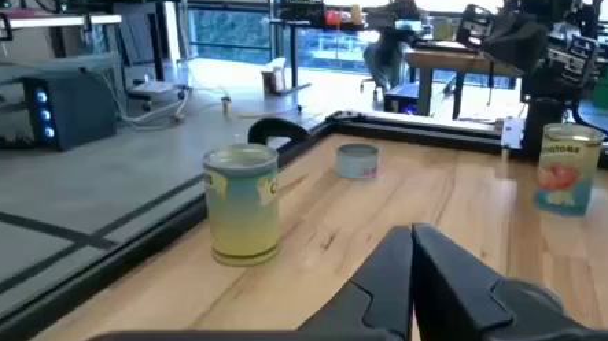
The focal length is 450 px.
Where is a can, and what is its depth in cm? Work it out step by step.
Pixel: (240, 163)
Edges: (240, 144), (242, 264)
Apparent size = √((242 − 240)² + (264 − 144)²) = 120 px
Real size ≈ 11.3 cm
Distance = focal length × real size / apparent size = 450 × 11.3 / 120 = 42.4 cm
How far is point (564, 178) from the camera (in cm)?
53.3
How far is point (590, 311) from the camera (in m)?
0.38
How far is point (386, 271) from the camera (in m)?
0.08
